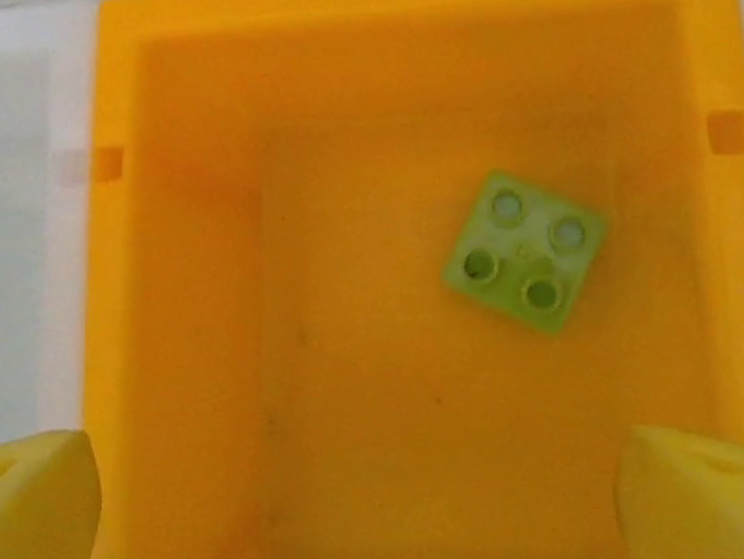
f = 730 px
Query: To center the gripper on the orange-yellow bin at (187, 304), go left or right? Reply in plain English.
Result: Aligning the TCP with the orange-yellow bin at (187, 304) requires a shift to the left.
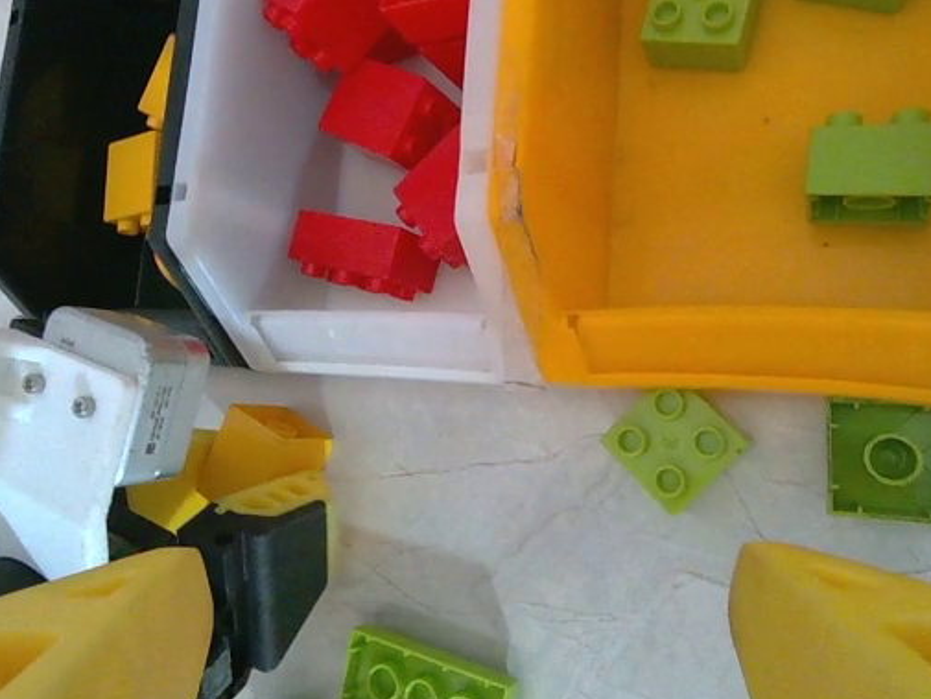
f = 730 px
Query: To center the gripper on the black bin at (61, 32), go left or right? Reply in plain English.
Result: Aligning the TCP with the black bin at (61, 32) requires a shift to the left.
